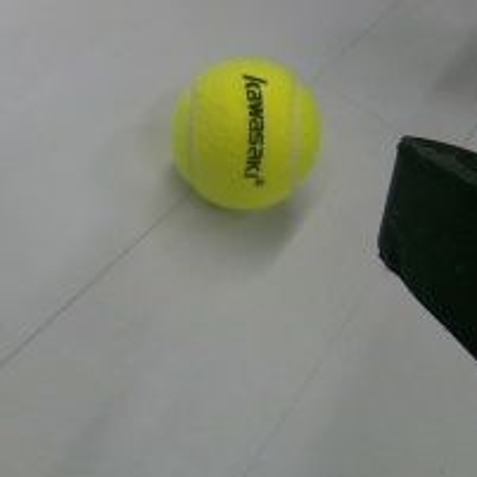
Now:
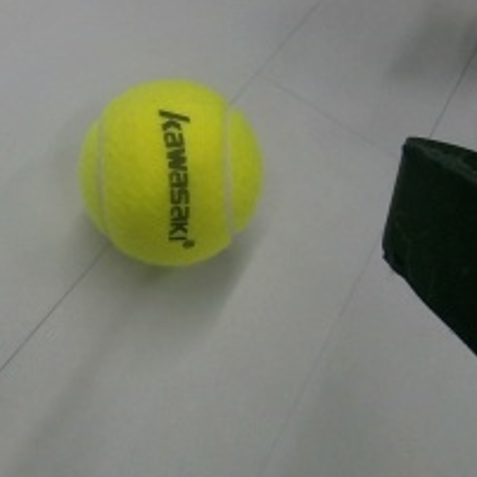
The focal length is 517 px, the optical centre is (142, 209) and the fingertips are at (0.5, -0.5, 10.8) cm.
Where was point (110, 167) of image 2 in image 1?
[201, 115]
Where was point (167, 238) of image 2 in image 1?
[243, 174]
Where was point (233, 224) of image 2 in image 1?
[296, 170]
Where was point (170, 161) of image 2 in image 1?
[250, 111]
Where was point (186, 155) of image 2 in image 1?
[263, 107]
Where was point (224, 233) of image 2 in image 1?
[288, 178]
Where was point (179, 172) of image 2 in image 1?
[257, 119]
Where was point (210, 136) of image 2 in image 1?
[282, 95]
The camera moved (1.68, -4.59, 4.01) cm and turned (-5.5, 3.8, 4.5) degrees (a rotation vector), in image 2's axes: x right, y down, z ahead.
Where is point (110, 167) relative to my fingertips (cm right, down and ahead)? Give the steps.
In image 1: (201, 115)
Lens distortion: small
With the camera's turn undone = (201, 115) rotated by (5.5, -3.8, -4.5) degrees = (158, 60)
Disparity in y = 60 - 167 = -107 px
Pixels from centre = 60 - 209 = -149 px
Depth = (focal length * move down - pixels from centre * move ahead) / disparity = (517 * (-4.59) - (-149) * 4.01) / (-107) = (-2373.03 - (-597.49)) / (-107) = -1775.54 / (-107) = 16.6 cm
Right of the camera = (x - centre x) * depth / focal length = (110 - 142) * 16.6 / 517 = -1.0 cm
Down from the camera = (y - centre y) * depth / focal length = (167 - 209) * 16.6 / 517 = -1.3 cm
From the fingertips = (right, down, depth) - fingertips = (-1.0, -1.3, 16.6) - (0.5, -0.5, 10.8) = (-1.5, -0.8, 5.8) cm
If I closed now, would that point be between the fingertips? no
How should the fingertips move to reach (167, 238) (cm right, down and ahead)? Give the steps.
In image 1: (243, 174)
Lens distortion: small
With the camera's turn undone = (243, 174) rotated by (5.5, -3.8, -4.5) degrees = (204, 118)
Disparity in y = 118 - 238 = -120 px
Pixels from centre = 118 - 209 = -91 px
Depth = (focal length * move down - pixels from centre * move ahead) / disparity = (517 * (-4.59) - (-91) * 4.01) / (-120) = (-2373.03 - (-364.91)) / (-120) = -2008.12 / (-120) = 16.7 cm
Right of the camera = (x - centre x) * depth / focal length = (167 - 142) * 16.7 / 517 = 0.8 cm
Down from the camera = (y - centre y) * depth / focal length = (238 - 209) * 16.7 / 517 = 0.9 cm
From the fingertips = (right, down, depth) - fingertips = (0.8, 0.9, 16.7) - (0.5, -0.5, 10.8) = (0.3, 1.4, 5.9) cm
If I closed now, would that point be between the fingertips? no
